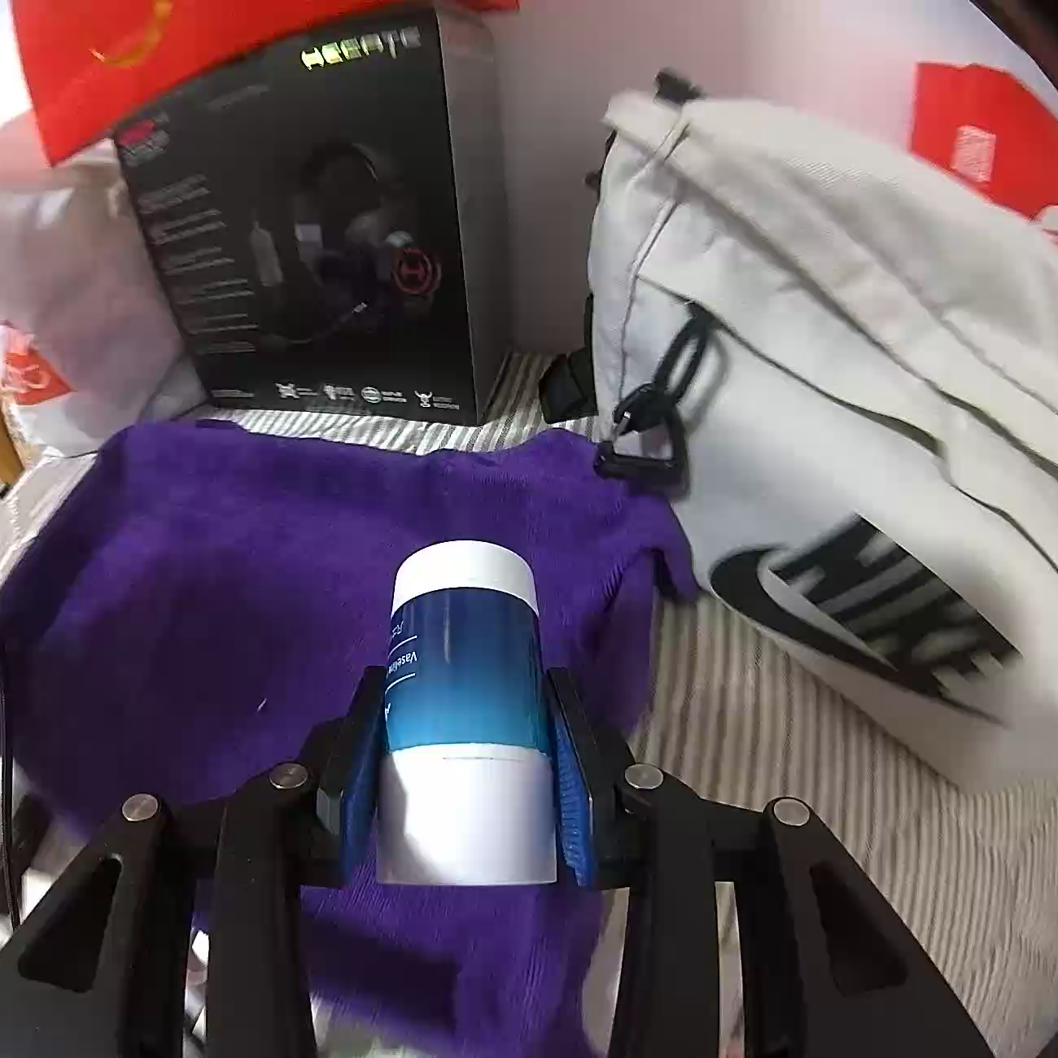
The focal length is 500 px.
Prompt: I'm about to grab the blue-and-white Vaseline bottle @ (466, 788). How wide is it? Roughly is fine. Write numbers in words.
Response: Three centimetres.

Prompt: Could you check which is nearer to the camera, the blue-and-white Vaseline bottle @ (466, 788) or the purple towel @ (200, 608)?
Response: The blue-and-white Vaseline bottle.

